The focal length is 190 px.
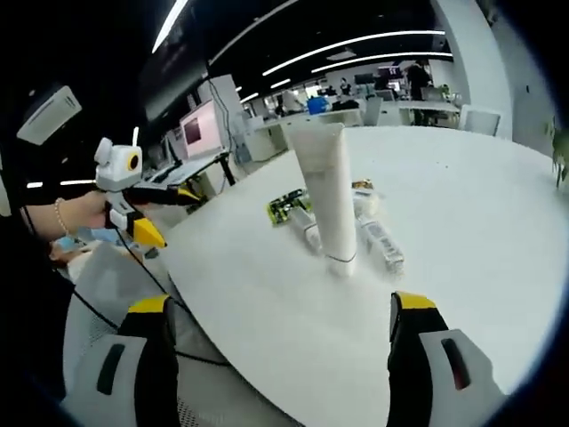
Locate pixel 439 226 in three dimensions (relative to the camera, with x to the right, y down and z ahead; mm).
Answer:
(262, 18, 231)

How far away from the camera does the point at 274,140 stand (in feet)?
12.795

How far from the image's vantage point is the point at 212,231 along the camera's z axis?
46.7cm

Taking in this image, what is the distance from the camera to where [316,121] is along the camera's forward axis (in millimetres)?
2501

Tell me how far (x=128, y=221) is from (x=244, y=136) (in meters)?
4.011

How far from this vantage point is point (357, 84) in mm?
3916

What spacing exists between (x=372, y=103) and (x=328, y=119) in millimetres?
865

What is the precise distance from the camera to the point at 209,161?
699 millimetres

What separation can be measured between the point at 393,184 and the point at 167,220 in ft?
6.078

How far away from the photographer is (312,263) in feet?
0.905

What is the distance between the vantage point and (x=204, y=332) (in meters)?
0.228

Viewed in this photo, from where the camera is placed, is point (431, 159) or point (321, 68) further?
point (321, 68)

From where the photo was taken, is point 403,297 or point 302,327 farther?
point 302,327

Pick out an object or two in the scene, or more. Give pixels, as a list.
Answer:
- white table (462, 222)

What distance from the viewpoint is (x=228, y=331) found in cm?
21.4

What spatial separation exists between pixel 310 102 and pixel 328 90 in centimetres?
274.7

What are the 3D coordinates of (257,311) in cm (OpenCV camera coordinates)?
(-3.3, 13.1, 23.2)

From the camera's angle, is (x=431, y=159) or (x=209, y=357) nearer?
(x=209, y=357)
